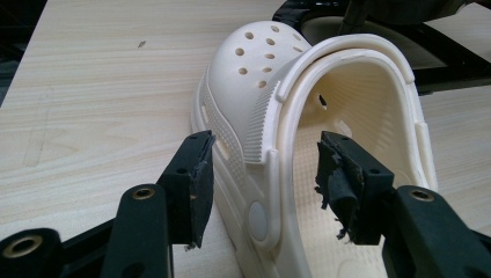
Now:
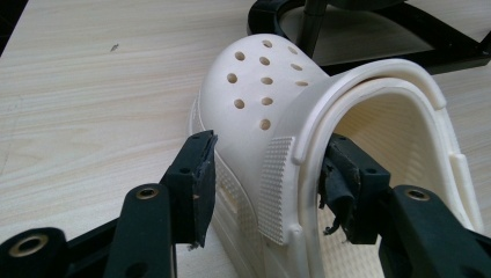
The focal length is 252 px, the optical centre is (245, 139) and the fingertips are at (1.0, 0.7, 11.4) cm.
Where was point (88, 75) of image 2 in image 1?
[117, 70]
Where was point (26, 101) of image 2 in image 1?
[56, 91]
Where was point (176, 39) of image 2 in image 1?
[202, 40]
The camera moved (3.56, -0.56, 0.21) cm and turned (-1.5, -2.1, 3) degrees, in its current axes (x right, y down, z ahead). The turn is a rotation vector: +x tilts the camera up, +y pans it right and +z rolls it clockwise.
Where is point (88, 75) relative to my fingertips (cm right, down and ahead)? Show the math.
Same point in image 1: (117, 70)
Lens distortion: small
With the camera's turn undone = (117, 70) rotated by (1.5, 2.1, -3) degrees = (124, 71)
Parallax in x = 124 − 88 = 36 px
Pixels from centre = 124 − 245 = -121 px
Depth = (focal length × move right − pixels from centre × move ahead) / parallax = (252 × 3.56 − (-121) × 0.21) / 36 = (897.12 − (-25.41)) / 36 = 922.53 / 36 = 25.6 cm
Right of the camera ≈ -16.1 cm
Down from the camera ≈ -6.5 cm
Offset = (right, down, depth) − fingertips = (-16.1, -6.5, 25.6) − (1.0, 0.7, 11.4) = (-17.1, -7.2, 14.2) cm
Is that point where the fingertips would close? no
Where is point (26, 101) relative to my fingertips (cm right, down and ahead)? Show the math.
Same point in image 1: (56, 91)
Lens distortion: small
With the camera's turn undone = (56, 91) rotated by (1.5, 2.1, -3) degrees = (67, 95)
Parallax in x = 67 − 26 = 41 px
Pixels from centre = 67 − 245 = -178 px
Depth = (focal length × move right − pixels from centre × move ahead) / parallax = (252 × 3.56 − (-178) × 0.21) / 41 = (897.12 − (-37.38)) / 41 = 934.5 / 41 = 22.8 cm
Right of the camera ≈ -20.1 cm
Down from the camera ≈ -3.5 cm
Offset = (right, down, depth) − fingertips = (-20.1, -3.5, 22.8) − (1.0, 0.7, 11.4) = (-21.1, -4.2, 11.4) cm
Is that point where the fingertips would close? no
